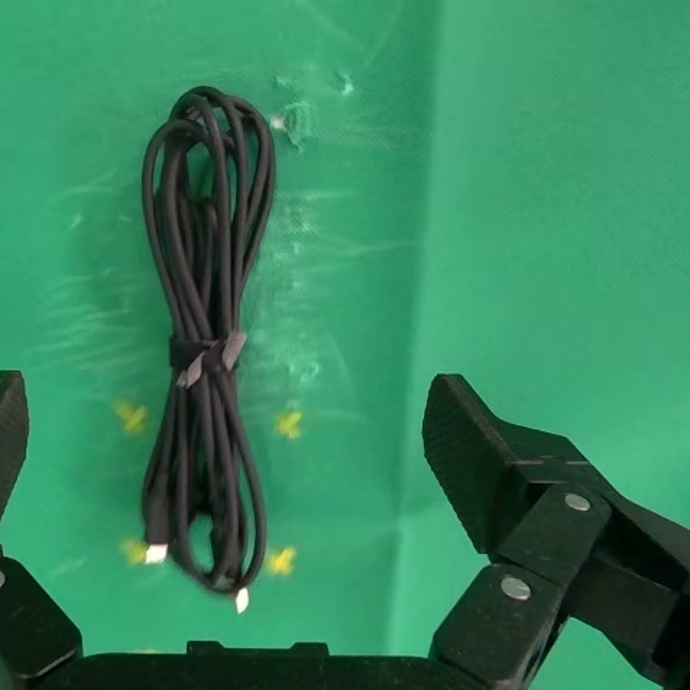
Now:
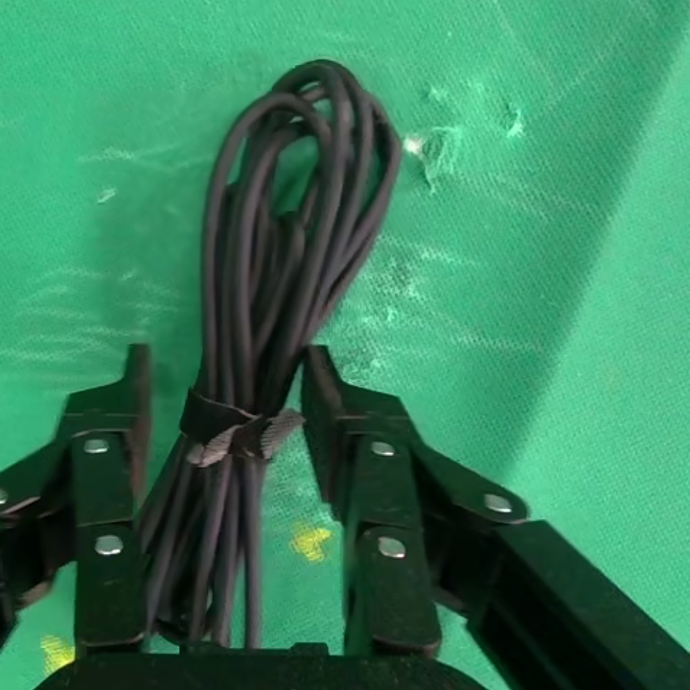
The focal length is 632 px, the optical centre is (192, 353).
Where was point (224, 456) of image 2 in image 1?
[201, 374]
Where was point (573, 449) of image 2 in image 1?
[458, 305]
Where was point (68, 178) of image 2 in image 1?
[46, 216]
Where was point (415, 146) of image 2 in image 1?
[279, 123]
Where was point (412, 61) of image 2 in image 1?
[259, 64]
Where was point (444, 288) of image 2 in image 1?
[330, 217]
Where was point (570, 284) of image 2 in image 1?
[419, 188]
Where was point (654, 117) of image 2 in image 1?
[444, 52]
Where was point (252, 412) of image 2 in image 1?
[212, 340]
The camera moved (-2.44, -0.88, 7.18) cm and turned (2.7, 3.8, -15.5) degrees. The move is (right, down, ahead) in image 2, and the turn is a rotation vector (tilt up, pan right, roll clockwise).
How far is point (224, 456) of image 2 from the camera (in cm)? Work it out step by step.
Same point in image 1: (201, 374)
Lens distortion: small
Without the rotation = (201, 374) rotated by (-2.7, -3.8, 15.5) degrees = (150, 400)
Shift in x = 150 − 224 = -74 px
Pixels from centre = 150 − 192 = -42 px
Depth = (focal length × move right − pixels from centre × move ahead) / shift = (632 × (-2.44) − (-42) × 7.18) / (-74) = (-1542.08 − (-301.56)) / (-74) = -1240.52 / (-74) = 16.8 cm
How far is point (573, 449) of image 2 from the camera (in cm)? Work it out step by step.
Same point in image 1: (458, 305)
Lens distortion: small
Without the rotation = (458, 305) rotated by (-2.7, -3.8, 15.5) degrees = (410, 401)
Shift in x = 410 − 573 = -163 px
Pixels from centre = 410 − 192 = 218 px
Depth = (focal length × move right − pixels from centre × move ahead) / shift = (632 × (-2.44) − 218 × 7.18) / (-163) = (-1542.08 − 1565.24) / (-163) = -3107.32 / (-163) = 19.1 cm
